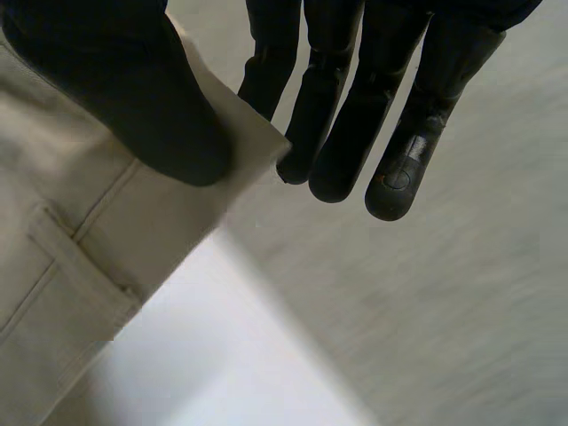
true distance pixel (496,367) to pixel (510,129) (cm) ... 40.0
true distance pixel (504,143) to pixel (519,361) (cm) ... 36.2
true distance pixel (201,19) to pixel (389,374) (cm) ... 80.8
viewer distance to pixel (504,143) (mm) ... 558
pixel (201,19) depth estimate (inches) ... 28.9
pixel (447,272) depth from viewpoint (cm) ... 60.3
